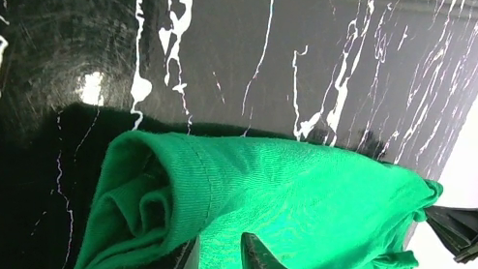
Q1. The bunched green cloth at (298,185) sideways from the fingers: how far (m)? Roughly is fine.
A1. right by 0.04m

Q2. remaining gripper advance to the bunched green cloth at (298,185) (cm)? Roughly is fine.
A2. 5cm

